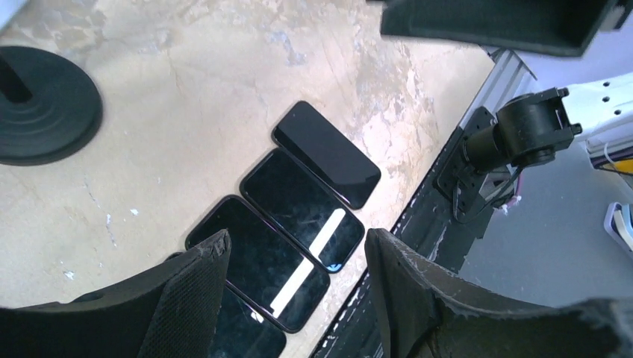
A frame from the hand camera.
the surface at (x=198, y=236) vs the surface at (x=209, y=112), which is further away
The surface at (x=209, y=112).
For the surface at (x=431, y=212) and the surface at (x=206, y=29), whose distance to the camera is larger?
The surface at (x=431, y=212).
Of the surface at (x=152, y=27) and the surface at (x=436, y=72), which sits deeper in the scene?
The surface at (x=436, y=72).
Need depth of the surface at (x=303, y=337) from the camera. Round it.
34 centimeters.
